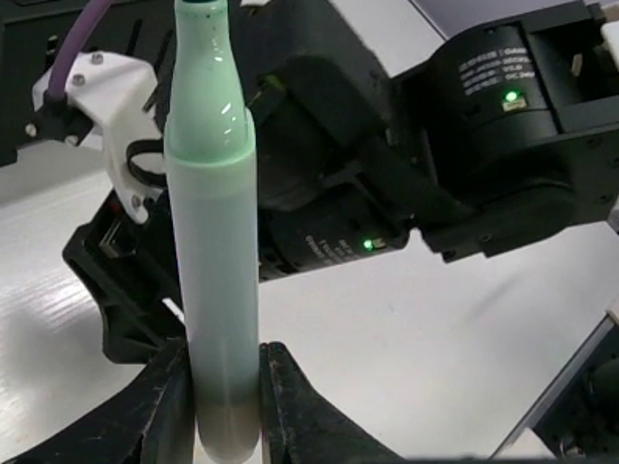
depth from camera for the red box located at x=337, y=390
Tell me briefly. The camera can't see the red box from here.
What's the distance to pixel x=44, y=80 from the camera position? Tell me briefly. Somewhere near 269 millimetres.
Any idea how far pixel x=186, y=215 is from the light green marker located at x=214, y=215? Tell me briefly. Around 5 millimetres.
